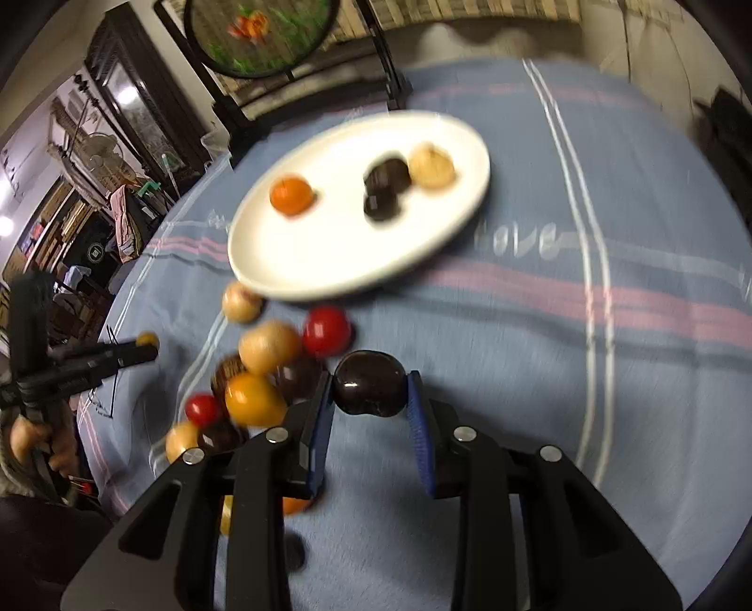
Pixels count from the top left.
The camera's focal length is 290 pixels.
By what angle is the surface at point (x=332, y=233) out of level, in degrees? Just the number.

2

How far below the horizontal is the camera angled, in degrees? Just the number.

52

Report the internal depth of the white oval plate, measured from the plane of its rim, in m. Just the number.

0.030

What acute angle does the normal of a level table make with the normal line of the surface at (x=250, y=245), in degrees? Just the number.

45

